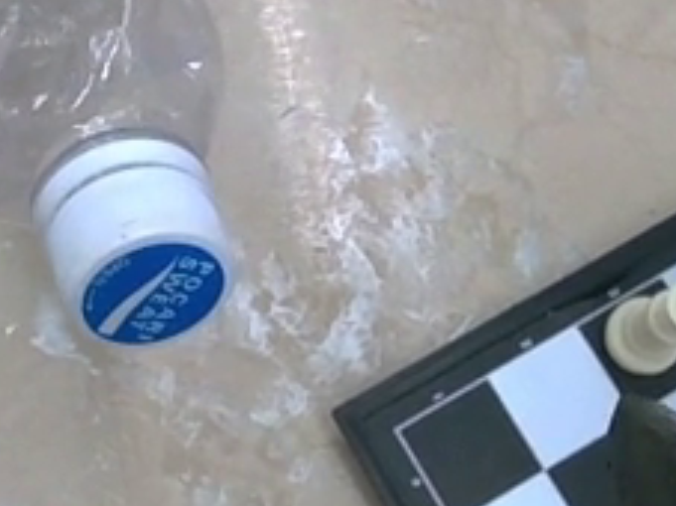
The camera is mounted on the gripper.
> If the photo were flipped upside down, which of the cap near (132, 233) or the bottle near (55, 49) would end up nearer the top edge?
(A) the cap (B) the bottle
A
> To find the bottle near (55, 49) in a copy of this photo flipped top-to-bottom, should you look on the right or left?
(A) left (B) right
A
